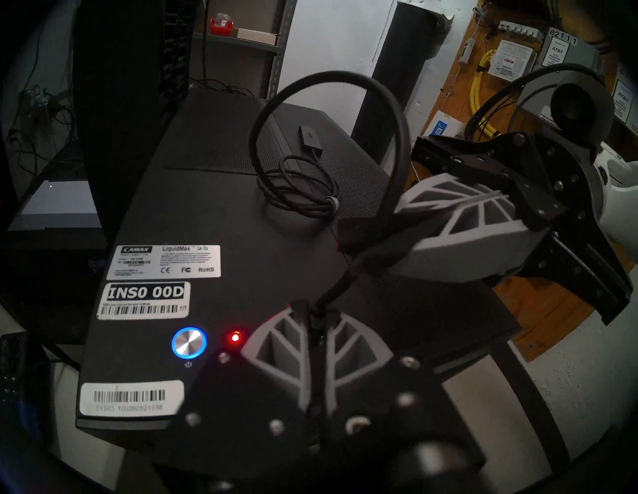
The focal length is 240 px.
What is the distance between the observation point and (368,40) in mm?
1378

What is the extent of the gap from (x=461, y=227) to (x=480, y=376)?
1183mm

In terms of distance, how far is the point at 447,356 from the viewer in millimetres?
161

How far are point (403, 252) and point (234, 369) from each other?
6.4cm

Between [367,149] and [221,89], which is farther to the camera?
[367,149]

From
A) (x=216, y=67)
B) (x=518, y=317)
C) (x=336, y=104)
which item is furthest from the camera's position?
(x=336, y=104)

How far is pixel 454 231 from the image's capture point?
0.274ft

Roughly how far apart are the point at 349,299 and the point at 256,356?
0.343 feet

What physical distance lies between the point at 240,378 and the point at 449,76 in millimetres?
1600

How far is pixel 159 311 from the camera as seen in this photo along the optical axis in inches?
4.99

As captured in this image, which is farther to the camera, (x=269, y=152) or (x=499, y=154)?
(x=269, y=152)

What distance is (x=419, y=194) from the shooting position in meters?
0.093

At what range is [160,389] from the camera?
9.9 cm

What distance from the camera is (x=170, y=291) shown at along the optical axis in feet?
0.451

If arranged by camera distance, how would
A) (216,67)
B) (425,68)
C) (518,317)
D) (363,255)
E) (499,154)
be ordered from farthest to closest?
1. (425,68)
2. (216,67)
3. (518,317)
4. (499,154)
5. (363,255)

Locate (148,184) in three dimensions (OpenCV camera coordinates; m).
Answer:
(-0.155, -0.056, 0.205)

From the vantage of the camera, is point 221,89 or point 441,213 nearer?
point 441,213

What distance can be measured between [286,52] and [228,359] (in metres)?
1.739

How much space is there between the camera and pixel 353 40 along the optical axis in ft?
4.486

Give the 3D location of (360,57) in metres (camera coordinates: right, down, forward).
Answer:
(0.288, -1.232, 1.450)

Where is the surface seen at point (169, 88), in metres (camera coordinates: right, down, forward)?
(-0.265, -0.282, 0.382)

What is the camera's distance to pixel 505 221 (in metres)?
0.085

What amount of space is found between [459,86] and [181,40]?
4.195 ft
